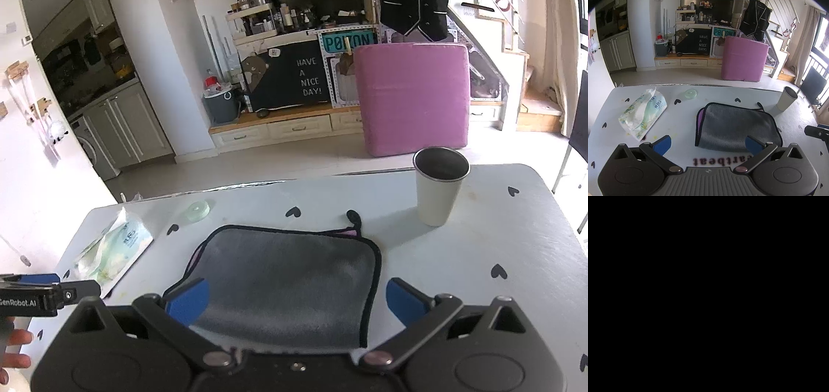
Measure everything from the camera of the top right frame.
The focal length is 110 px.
**Say which is nearer to the lens: the towel near x=737, y=125 or the tissue pack near x=643, y=114.**
The nearer one is the tissue pack.

**Need depth of the small pale green disc near x=691, y=94 from the camera.**
Roughly 46.8 cm from the viewpoint.

**how far between the tissue pack near x=643, y=114 and the table near x=681, y=120**
Estimated: 13.8 cm.

**Estimate how far from the lens the spot at pixel x=729, y=115 is.**
It's roughly 41.7 cm from the lens.

**Depth-wise, which is further back, the spot at pixel x=620, y=76 or the spot at pixel x=746, y=117?**
That would be the spot at pixel x=620, y=76.

**Of the table near x=681, y=120 and the spot at pixel x=641, y=82, which lies nearer to the camera?**
Pretty sure it's the table near x=681, y=120.

**Please tell me whether the spot at pixel x=723, y=15 or the spot at pixel x=728, y=125 is farther from the camera.**
My answer is the spot at pixel x=723, y=15.

**How far does the camera sit from the spot at pixel x=709, y=113?**
41.3 cm or so.

